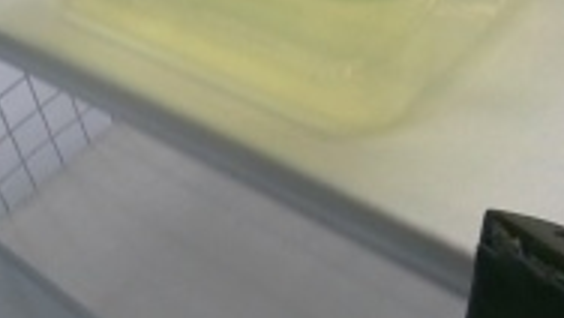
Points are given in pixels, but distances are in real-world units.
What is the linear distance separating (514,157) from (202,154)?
70mm

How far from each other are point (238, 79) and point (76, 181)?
0.265 m

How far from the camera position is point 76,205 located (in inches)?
15.48

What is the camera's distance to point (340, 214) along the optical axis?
0.481ft

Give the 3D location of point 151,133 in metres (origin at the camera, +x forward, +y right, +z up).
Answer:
(0.176, -0.036, 0.007)

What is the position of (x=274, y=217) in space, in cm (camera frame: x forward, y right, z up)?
(38.1, -0.5, -3.4)

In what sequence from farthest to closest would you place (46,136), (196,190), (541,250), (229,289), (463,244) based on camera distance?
(46,136), (196,190), (229,289), (463,244), (541,250)

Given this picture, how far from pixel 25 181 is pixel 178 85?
0.986ft

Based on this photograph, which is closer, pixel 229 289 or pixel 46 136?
pixel 229 289

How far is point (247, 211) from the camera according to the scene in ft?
1.259

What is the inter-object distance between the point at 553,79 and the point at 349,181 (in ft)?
0.189

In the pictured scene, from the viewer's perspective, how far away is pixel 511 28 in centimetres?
18.3

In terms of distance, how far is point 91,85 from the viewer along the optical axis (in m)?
0.182

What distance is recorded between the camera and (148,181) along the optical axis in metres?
0.404

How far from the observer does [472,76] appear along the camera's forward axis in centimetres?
17.1

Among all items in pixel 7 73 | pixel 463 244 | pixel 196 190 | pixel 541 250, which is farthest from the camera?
pixel 7 73

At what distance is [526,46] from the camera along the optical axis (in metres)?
0.178

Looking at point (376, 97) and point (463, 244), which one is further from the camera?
point (376, 97)

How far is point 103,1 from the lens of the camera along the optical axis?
0.201 m

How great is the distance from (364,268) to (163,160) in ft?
0.477

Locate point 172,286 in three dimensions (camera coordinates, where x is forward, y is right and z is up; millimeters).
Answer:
(349, -60, -70)

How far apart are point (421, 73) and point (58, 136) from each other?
1.141 feet

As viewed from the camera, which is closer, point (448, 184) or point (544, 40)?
point (448, 184)
